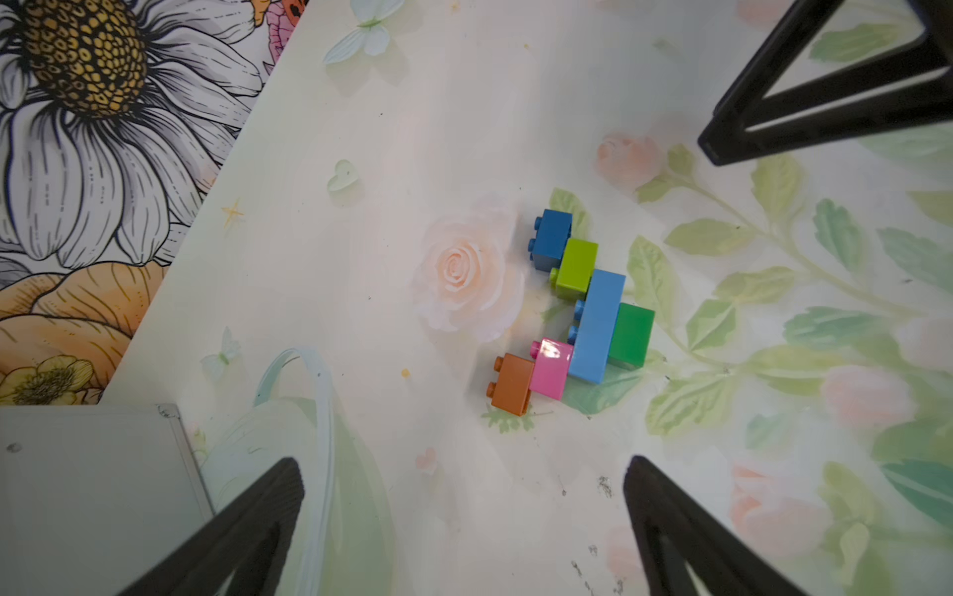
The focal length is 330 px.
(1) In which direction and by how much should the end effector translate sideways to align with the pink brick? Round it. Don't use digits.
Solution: right two inches
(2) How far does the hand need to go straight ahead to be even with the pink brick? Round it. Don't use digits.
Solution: four inches
